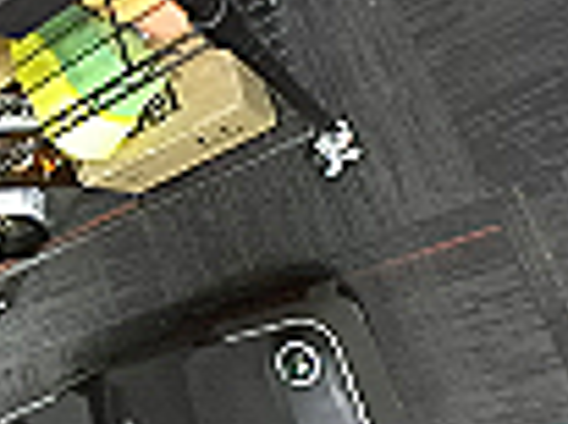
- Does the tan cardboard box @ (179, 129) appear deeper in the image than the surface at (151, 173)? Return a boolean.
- False
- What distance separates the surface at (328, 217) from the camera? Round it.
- 91 centimetres.
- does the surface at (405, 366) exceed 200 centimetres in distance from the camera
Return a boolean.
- False
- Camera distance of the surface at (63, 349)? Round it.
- 105 centimetres.
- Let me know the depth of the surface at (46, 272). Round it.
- 108 centimetres.
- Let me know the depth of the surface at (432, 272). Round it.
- 85 centimetres.
